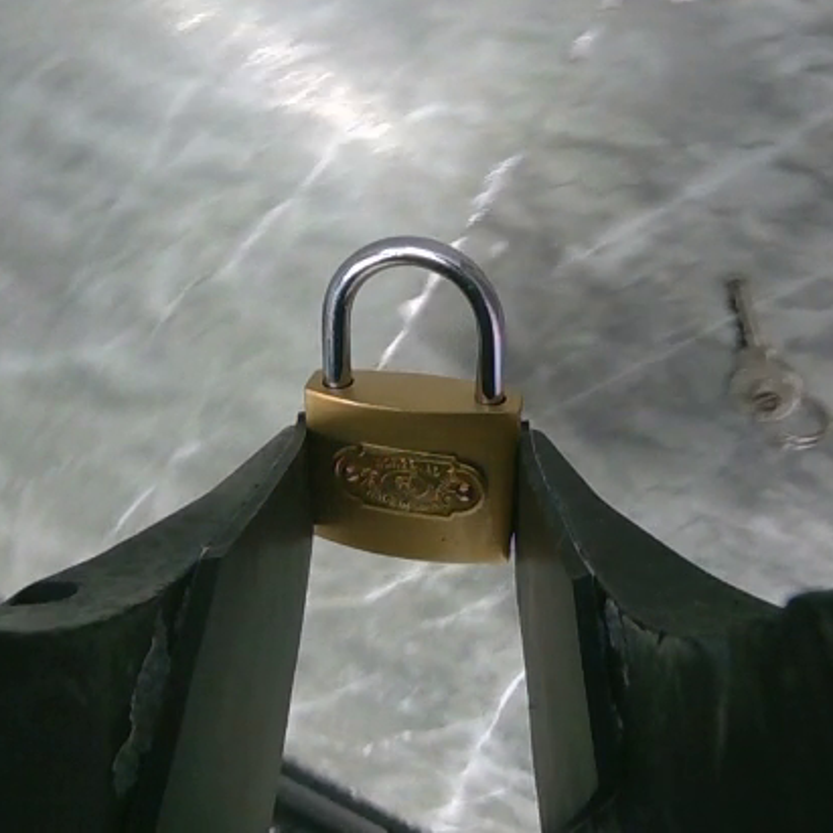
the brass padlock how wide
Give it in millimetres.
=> The brass padlock is roughly 36 millimeters across.
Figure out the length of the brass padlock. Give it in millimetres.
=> In real life, the brass padlock is about 55 millimeters long.
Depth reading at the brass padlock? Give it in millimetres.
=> The z-distance from the camera to the brass padlock is 133 millimeters.
